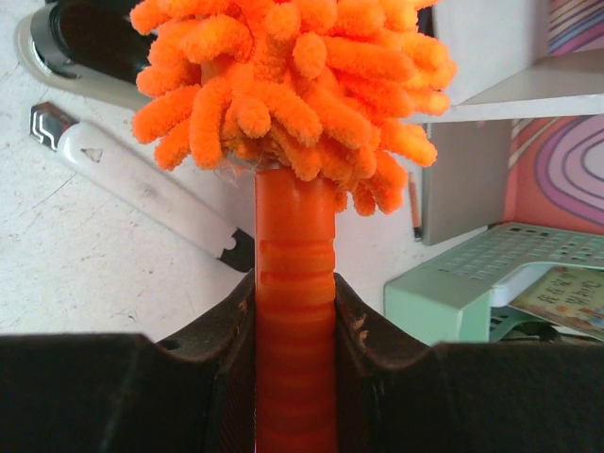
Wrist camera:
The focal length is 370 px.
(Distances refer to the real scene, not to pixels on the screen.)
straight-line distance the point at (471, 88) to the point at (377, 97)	18 cm
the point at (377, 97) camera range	10 cm
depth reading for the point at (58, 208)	21 cm
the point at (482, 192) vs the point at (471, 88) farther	the point at (482, 192)
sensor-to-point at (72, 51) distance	16 cm
